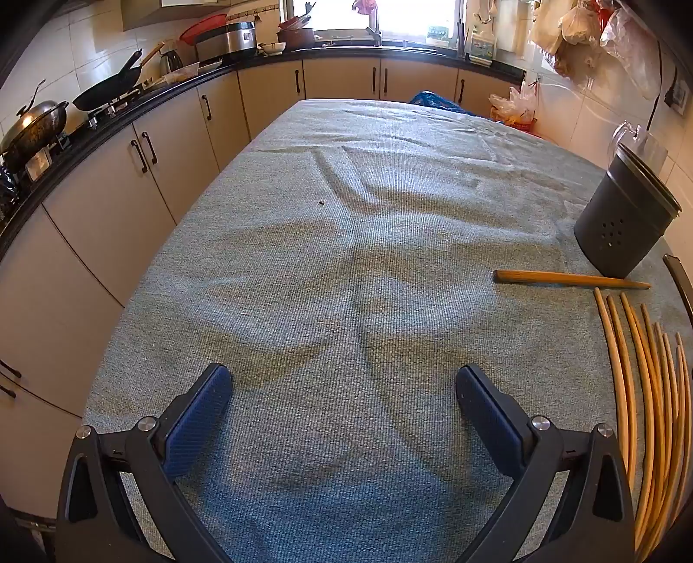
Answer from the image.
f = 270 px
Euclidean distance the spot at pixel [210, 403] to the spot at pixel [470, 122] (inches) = 18.0
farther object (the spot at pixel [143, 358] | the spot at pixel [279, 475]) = spot at pixel [143, 358]
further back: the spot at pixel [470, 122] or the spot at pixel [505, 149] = spot at pixel [470, 122]
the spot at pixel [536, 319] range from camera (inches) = 5.0
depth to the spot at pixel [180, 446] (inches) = 2.3
